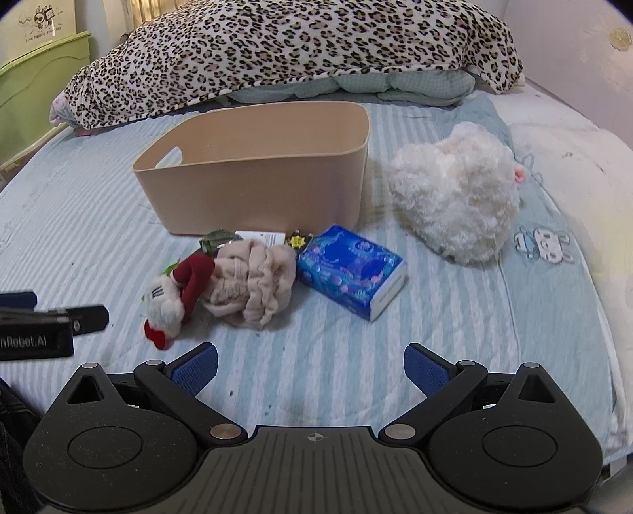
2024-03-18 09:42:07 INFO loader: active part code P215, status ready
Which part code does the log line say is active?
The active part code is P215.
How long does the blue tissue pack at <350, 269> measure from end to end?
Approximately 102 mm.
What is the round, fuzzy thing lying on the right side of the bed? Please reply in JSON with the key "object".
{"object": "fluffy plush"}
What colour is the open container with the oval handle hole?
The open container is beige.
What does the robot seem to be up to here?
Tidying small items on a bed
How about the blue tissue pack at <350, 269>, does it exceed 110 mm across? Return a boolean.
False
